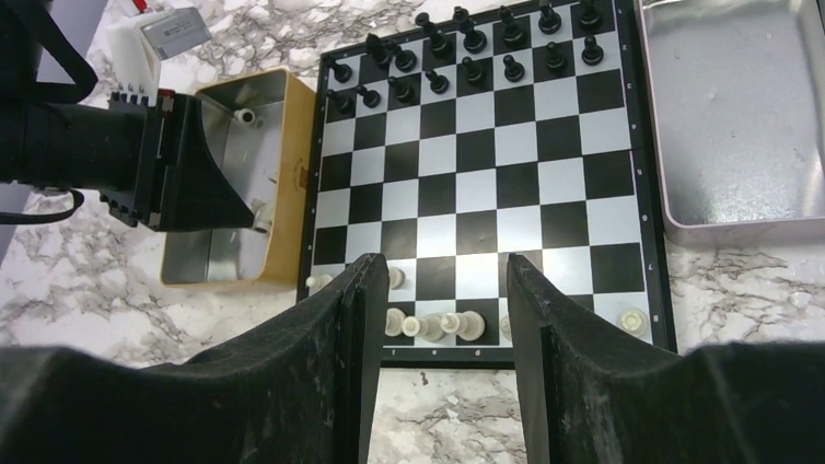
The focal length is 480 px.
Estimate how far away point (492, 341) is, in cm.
31.7
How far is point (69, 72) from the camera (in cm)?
28.3
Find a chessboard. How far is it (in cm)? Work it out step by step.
Location: (484, 162)
Edge pixels: (308, 202), (655, 163)
Apparent size = sqrt((655 - 308)^2 + (202 - 163)^2) = 349 px
True size: about 27.5 cm
Depth = focal length * true size / apparent size = 480 * 27.5 / 349 = 37.8 cm
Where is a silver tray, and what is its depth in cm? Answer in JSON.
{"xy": [782, 171], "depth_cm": 29.5}
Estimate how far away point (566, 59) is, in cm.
35.5
